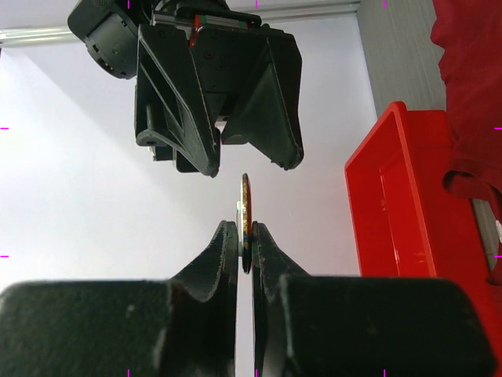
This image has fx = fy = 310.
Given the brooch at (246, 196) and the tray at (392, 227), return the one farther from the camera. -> The tray.
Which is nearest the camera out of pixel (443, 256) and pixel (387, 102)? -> Pixel (443, 256).
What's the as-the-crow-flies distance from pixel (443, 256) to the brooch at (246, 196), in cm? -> 34.2 cm.
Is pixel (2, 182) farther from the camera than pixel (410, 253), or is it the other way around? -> Pixel (2, 182).
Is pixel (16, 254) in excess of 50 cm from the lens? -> Yes.
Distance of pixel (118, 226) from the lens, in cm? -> 69.2 cm.
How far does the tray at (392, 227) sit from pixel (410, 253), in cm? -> 8.2 cm.
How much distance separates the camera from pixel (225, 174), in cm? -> 71.4 cm.
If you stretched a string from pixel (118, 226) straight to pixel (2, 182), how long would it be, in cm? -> 30.6 cm.
